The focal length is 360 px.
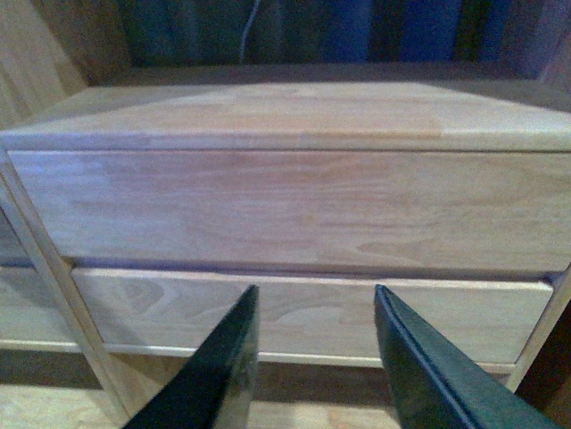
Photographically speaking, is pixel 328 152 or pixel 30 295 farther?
pixel 30 295

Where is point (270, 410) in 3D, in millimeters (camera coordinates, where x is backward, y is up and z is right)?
(-790, -429, -34)

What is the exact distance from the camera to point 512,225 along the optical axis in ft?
1.10

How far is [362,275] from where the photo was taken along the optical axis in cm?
39.9

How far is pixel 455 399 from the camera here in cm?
6.1

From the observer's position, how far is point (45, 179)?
1.136 ft

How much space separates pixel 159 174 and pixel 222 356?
0.29 meters

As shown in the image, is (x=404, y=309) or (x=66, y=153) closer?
(x=404, y=309)

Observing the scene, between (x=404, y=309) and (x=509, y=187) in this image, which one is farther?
(x=509, y=187)

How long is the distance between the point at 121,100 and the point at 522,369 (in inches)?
23.74

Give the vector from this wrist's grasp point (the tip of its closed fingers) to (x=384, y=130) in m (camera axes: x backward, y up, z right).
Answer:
(-0.197, 0.097, 0.075)

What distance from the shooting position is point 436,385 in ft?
0.22

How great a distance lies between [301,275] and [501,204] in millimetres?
212

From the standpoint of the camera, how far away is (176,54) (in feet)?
2.10

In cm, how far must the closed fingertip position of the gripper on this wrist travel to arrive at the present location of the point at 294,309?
33.9

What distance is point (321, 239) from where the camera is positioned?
1.181 feet

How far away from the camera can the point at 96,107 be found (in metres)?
0.39

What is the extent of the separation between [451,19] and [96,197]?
1.998 ft

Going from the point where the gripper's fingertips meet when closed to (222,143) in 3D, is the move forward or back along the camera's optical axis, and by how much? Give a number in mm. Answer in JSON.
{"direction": "forward", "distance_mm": 212}

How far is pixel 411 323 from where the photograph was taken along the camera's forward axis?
0.260 ft

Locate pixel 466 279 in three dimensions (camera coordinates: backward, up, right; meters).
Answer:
(-0.389, -0.067, 0.199)

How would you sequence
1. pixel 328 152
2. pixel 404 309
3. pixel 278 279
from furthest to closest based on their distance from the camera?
pixel 278 279 > pixel 328 152 > pixel 404 309

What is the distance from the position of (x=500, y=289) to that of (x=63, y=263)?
0.50 m

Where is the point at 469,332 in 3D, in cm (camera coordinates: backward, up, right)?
(-42.6, -13.8, 22.2)

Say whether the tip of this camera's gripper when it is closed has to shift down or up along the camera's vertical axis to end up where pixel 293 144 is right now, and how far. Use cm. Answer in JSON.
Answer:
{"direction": "up", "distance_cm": 8.6}

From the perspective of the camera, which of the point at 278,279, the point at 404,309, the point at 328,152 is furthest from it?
the point at 278,279

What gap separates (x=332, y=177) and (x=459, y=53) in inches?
18.54
